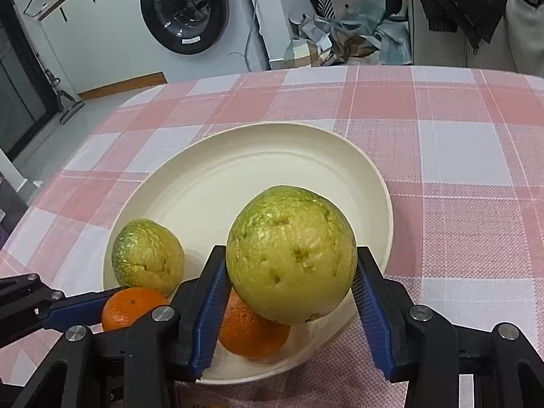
An arrow in the image starts at the yellow-green guava and ends at the citrus. Ignoring vertical movement, which way does it point, right or left? Left
Asked to hand over the right-hand one of the two as seen in the picture, which would you give, the citrus or the yellow-green guava? The yellow-green guava
If the yellow-green guava and the citrus were towed in a line straight toward the camera, would the citrus be in front? No
